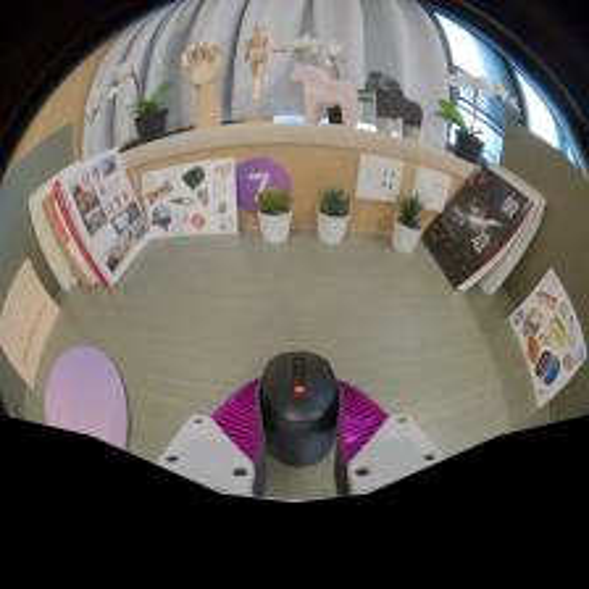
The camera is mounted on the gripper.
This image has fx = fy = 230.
Prompt: In this image, which is closer: the point at column 337, row 232 or the point at column 214, row 358?
Response: point at column 214, row 358

Prompt: Is the point at column 243, row 103 further away from the camera than the point at column 324, row 277?
Response: yes

Prompt: How far off is the point at column 169, row 437 from whoever took this picture? (Unit: inches) Digits only.
Response: 6.9

Prompt: What's the distance from my viewpoint to the point at column 185, row 206? (Unit: inches) Digits only.
Response: 15.8

Prompt: Check whether the distance from the camera to the point at column 269, row 274 exceeds 33 inches.
Response: no

